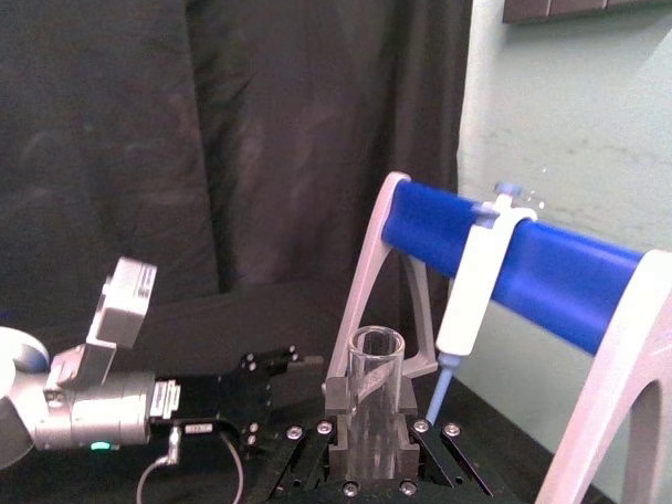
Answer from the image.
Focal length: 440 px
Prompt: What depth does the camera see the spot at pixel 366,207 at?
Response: Depth: 33.2 inches.

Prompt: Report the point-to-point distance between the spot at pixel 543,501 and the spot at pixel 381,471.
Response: Roughly 8.5 inches in a straight line.

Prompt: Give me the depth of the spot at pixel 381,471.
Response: The camera is 5.6 inches from the spot at pixel 381,471.

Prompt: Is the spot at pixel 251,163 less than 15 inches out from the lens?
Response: No

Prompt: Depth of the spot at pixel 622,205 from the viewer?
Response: Looks like 25.2 inches.

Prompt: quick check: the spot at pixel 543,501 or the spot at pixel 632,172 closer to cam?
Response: Should be the spot at pixel 543,501.

